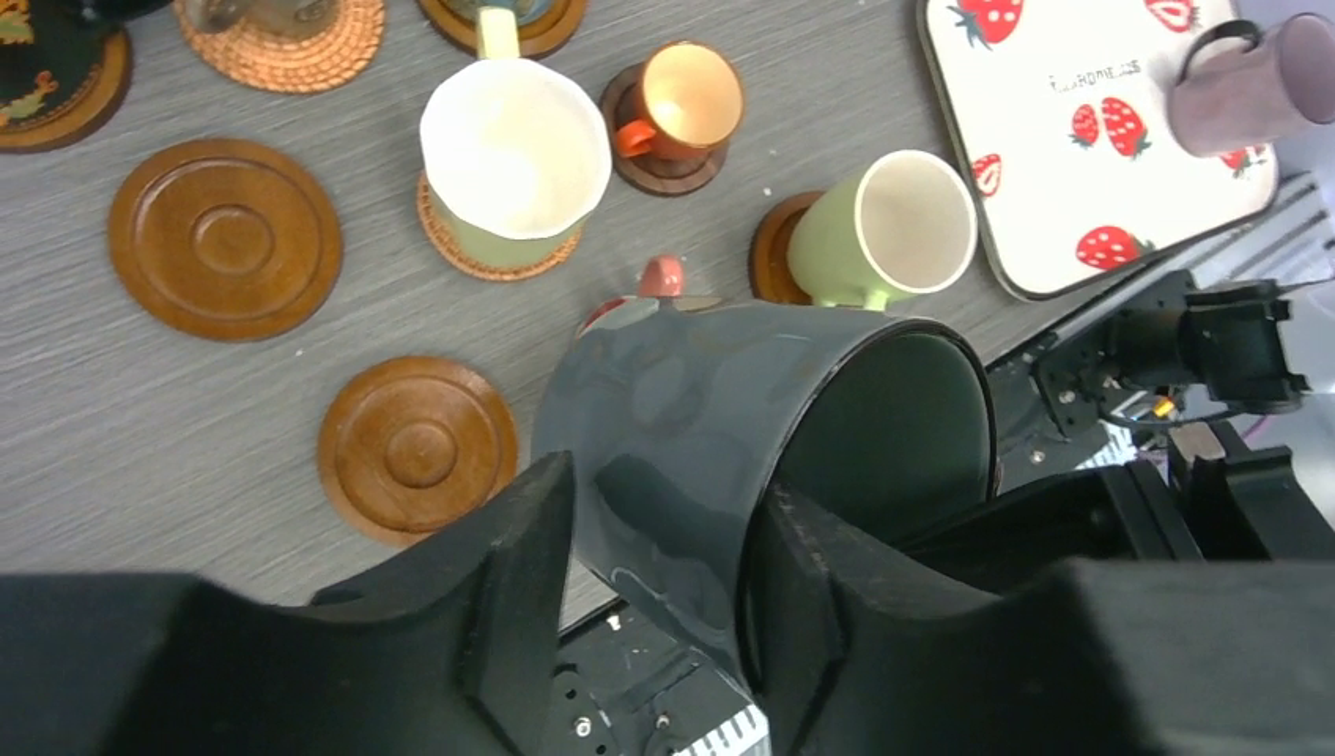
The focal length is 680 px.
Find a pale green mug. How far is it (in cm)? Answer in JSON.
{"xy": [910, 189], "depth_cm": 40.9}
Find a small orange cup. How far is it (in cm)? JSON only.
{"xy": [688, 87], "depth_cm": 39.3}
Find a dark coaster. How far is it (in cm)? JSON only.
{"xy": [419, 444], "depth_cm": 38.9}
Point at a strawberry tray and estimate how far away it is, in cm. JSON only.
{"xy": [1053, 70], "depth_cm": 56.1}
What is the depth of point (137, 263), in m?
0.348
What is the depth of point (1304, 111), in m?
0.536
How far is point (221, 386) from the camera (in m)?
0.365
